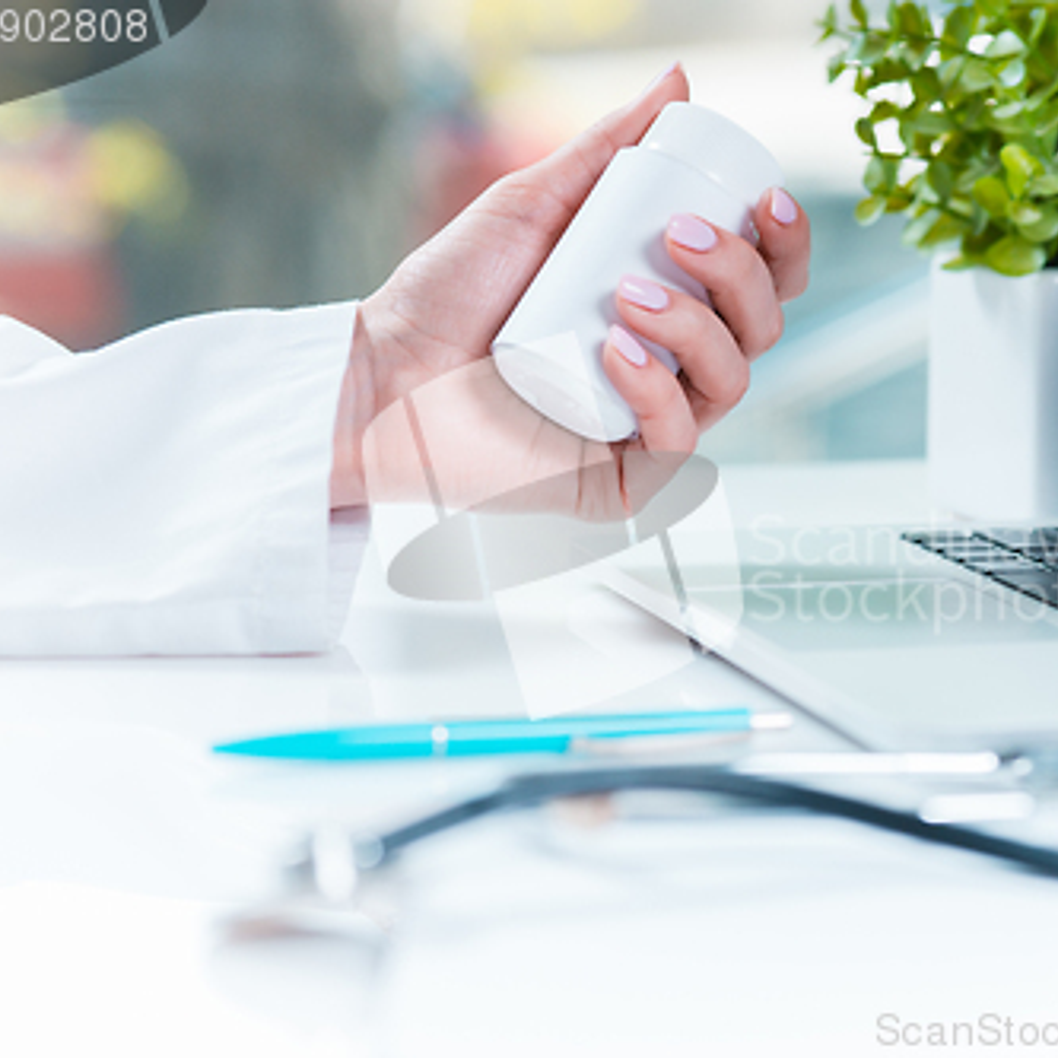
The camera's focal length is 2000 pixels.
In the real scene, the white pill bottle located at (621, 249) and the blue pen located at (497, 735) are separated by seventeen centimetres, point to point.
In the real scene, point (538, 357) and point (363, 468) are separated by nine centimetres, point to point.
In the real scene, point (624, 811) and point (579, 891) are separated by two centimetres, point to point.
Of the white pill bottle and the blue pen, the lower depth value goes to the blue pen.
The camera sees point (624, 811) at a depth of forty centimetres.
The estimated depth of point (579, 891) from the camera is thirty-nine centimetres.
